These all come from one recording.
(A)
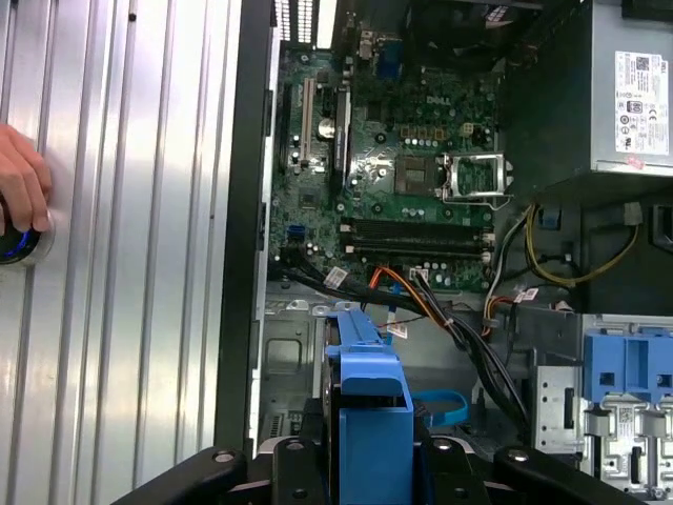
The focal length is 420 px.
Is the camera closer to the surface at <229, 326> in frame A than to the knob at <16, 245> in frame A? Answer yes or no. Yes.
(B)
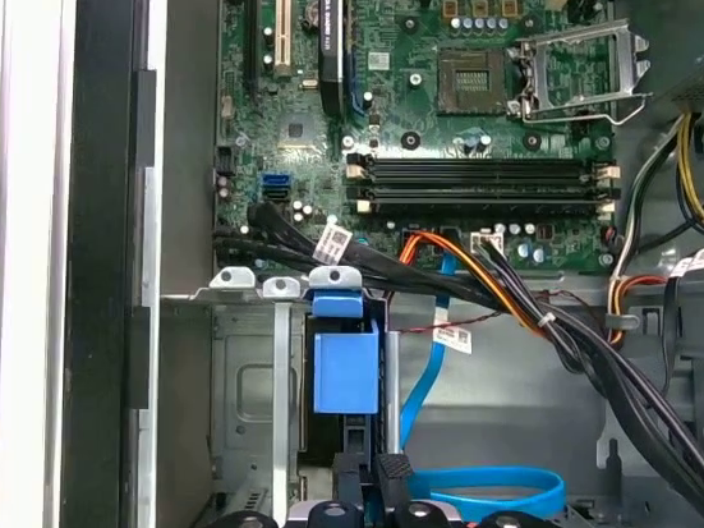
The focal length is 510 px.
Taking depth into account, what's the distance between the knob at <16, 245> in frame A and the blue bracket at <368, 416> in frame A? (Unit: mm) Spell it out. Four hundred eighteen millimetres.
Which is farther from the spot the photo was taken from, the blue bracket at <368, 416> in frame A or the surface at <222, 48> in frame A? The surface at <222, 48> in frame A.
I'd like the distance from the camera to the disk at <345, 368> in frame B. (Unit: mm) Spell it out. One hundred sixty-five millimetres.
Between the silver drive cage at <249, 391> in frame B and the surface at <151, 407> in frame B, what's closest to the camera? The surface at <151, 407> in frame B.
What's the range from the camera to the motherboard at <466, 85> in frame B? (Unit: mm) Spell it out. Three hundred twenty millimetres.
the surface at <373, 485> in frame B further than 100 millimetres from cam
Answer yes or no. Yes.
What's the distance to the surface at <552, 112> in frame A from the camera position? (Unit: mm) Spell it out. Three hundred fifty-six millimetres.
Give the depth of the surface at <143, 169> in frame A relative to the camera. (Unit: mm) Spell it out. Four hundred thirty-seven millimetres.
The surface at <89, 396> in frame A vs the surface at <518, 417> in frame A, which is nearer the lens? The surface at <518, 417> in frame A.
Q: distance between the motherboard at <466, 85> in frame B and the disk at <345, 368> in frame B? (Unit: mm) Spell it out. Two hundred twenty-five millimetres.
